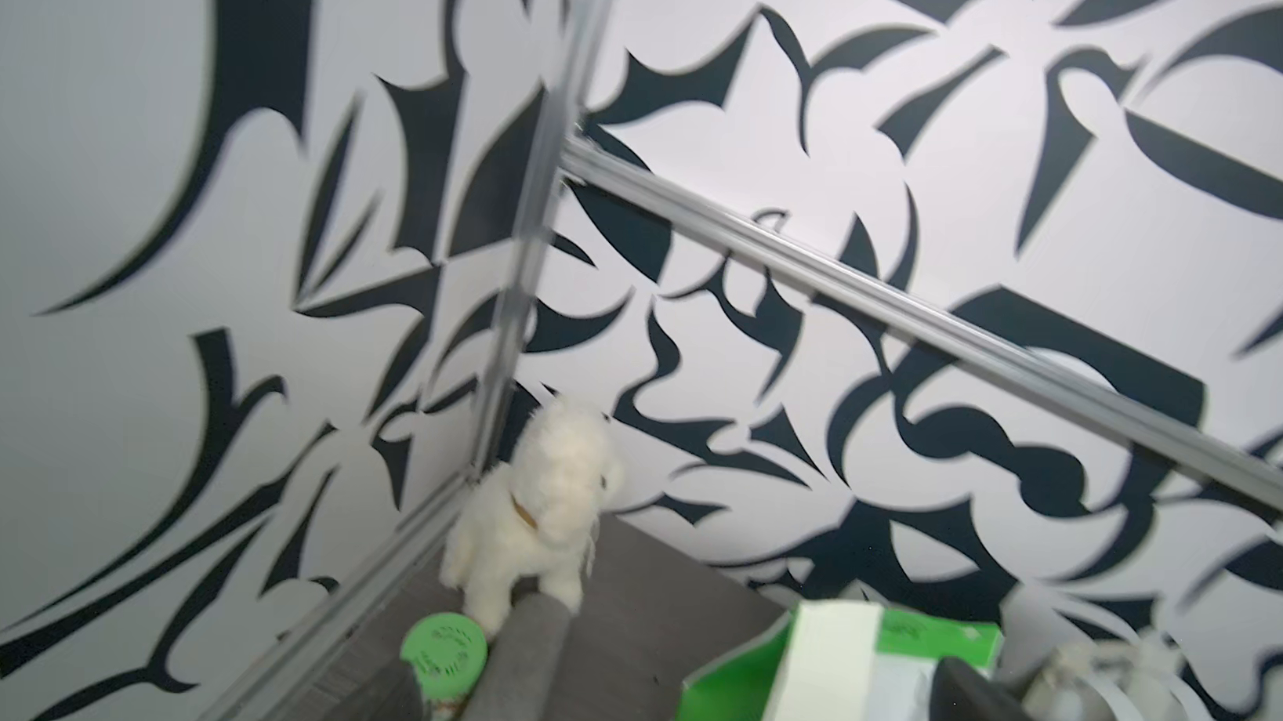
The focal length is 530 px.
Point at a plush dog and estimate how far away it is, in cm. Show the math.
Pixel: (527, 526)
Edge pixels: (491, 639), (572, 398)
Size in pixels = sqrt((572 - 491)**2 + (639 - 398)**2) = 254 px
True size ~ 22.4 cm
Depth = focal length * true size / size in pixels = 530 * 22.4 / 254 = 46.7 cm
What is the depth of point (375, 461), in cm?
52.0
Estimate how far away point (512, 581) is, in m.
0.499
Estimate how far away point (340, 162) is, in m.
0.341
